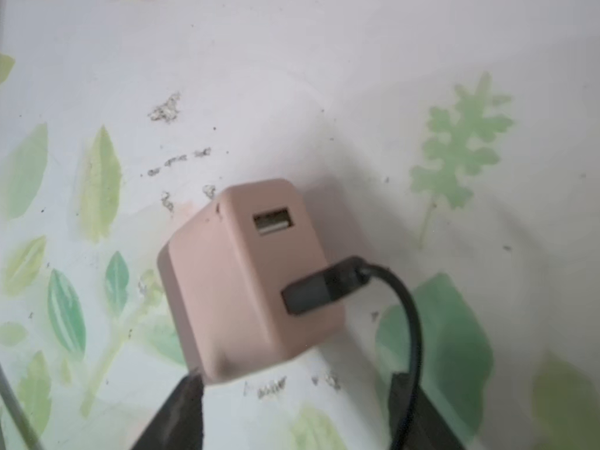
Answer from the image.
| sideways and up-down end effector shift to the pink charger near column 245, row 247 (cm; positive means right and up) | -1, +3 |
| lens-to-pink charger near column 245, row 247 distance (cm) | 10 |
